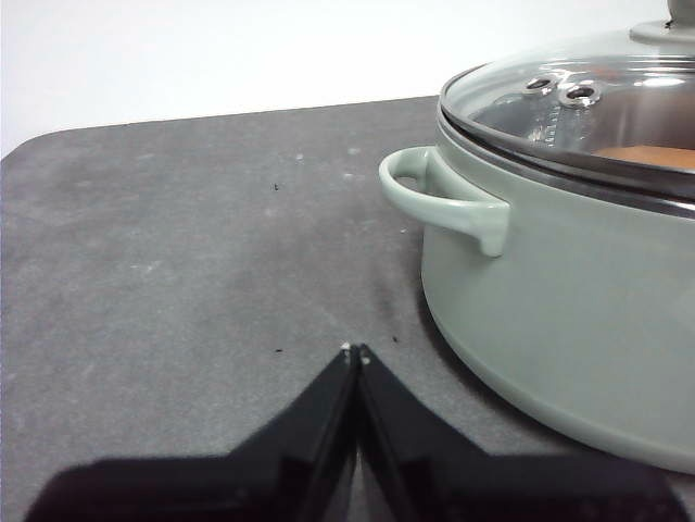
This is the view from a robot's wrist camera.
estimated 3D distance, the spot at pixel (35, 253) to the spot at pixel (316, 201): 245 millimetres.
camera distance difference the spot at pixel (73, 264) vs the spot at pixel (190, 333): 76 millimetres.
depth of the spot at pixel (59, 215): 476 millimetres.
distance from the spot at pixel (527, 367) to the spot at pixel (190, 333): 212 millimetres.
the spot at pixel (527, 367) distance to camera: 216 millimetres.
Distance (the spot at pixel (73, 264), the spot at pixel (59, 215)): 106 millimetres.
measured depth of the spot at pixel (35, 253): 418 millimetres.
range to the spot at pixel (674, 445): 188 millimetres.
